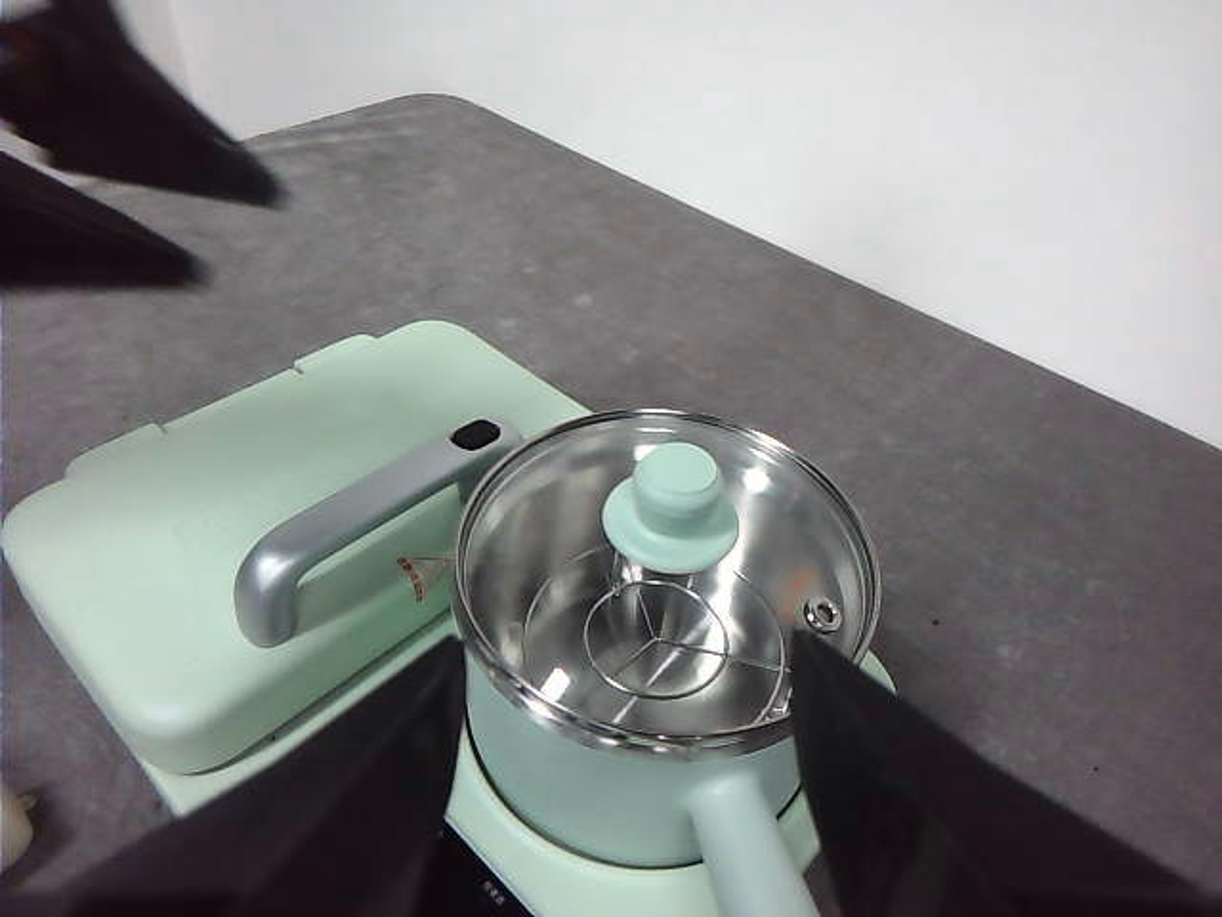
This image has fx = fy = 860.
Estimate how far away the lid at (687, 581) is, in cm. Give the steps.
Physical size ≈ 15.4 cm
Opposite edges: (459, 581), (877, 581)
Size in pixels = 877 - 459 = 418 px
Depth = focal length · physical size / size in pixels = 860 · 15.4 / 418 = 31.7 cm
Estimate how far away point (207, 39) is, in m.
1.324
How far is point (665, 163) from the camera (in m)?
0.849
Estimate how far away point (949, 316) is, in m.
0.724
